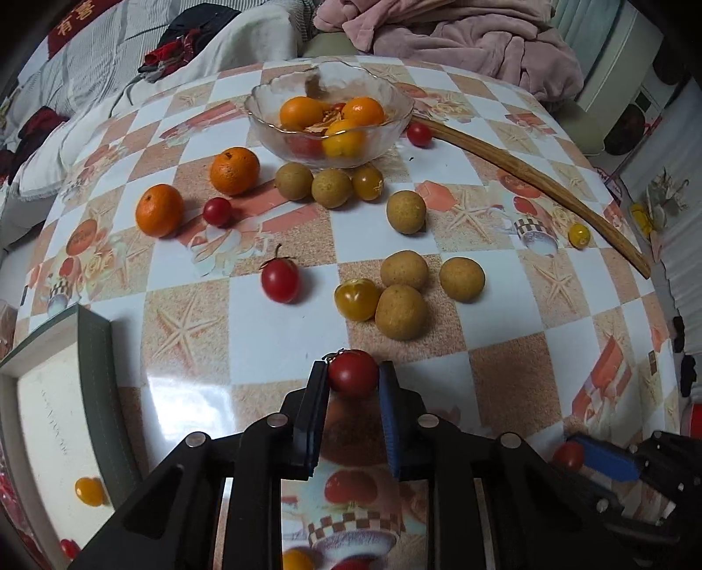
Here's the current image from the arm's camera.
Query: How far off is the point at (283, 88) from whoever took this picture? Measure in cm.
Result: Approximately 18 cm.
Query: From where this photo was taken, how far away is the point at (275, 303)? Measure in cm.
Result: The point at (275, 303) sits about 15 cm away.
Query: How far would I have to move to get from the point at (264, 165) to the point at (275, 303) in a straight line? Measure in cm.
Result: 12 cm
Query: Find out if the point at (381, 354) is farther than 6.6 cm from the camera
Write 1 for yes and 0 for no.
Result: 1
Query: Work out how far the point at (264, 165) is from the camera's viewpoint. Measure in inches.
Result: Around 7 in.
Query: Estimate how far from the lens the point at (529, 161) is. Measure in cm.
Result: Estimated at 22 cm.
